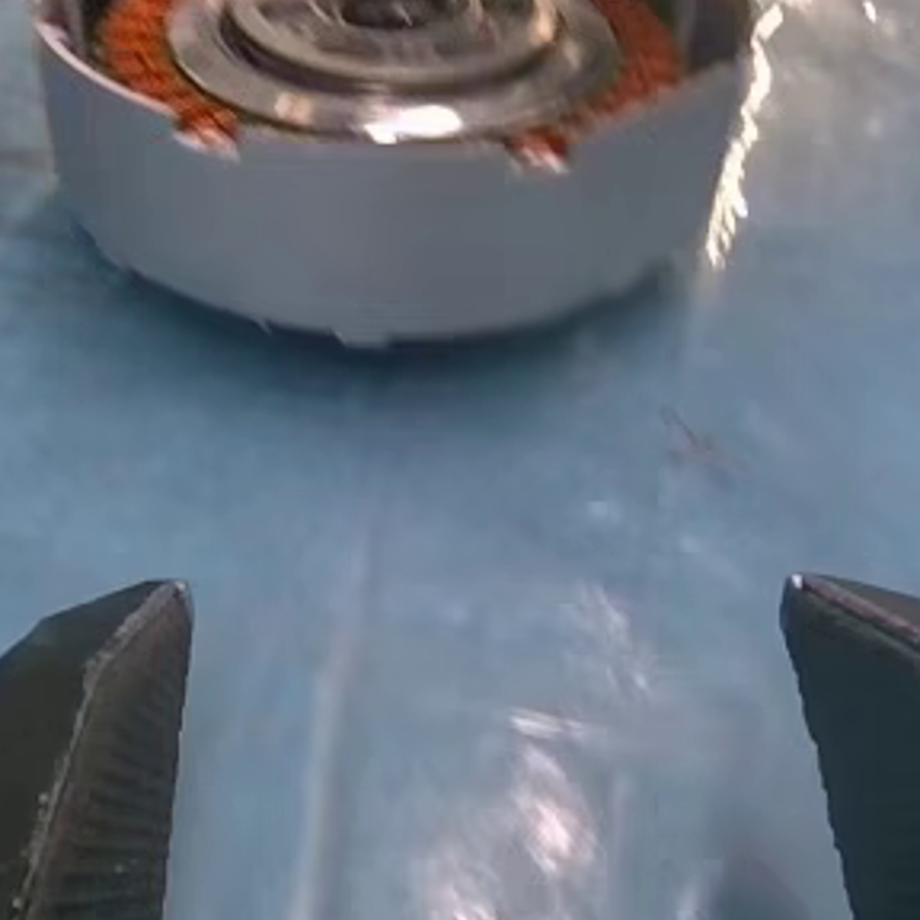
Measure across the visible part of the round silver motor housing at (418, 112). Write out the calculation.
Real span: about 8.2 cm
Edge pixels: (46, 92), (732, 129)
Apparent span = sqrt((732 - 46)^2 + (129 - 92)^2) = 687 px
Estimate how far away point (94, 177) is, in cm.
14.9
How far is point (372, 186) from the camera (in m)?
0.132
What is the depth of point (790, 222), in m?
0.184
